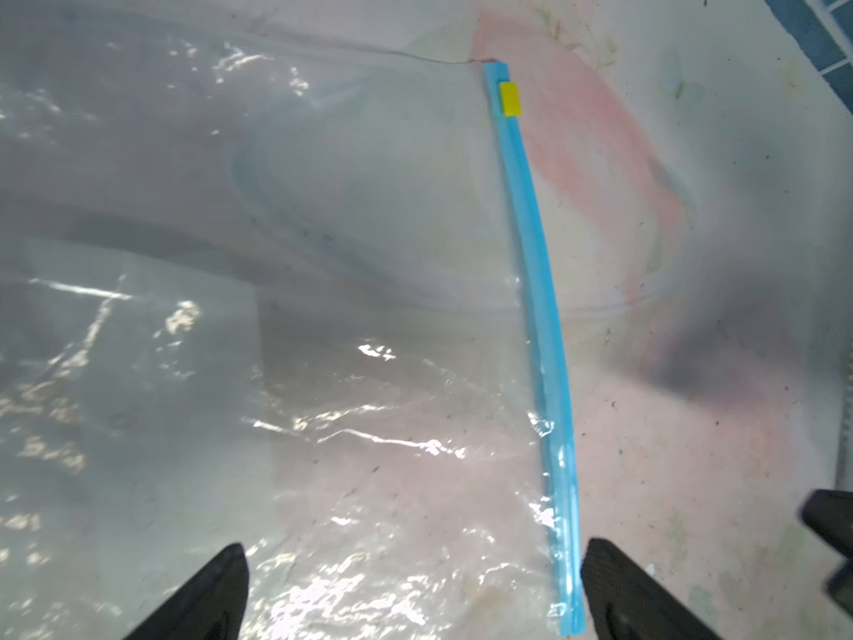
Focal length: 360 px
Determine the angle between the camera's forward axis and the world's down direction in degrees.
26
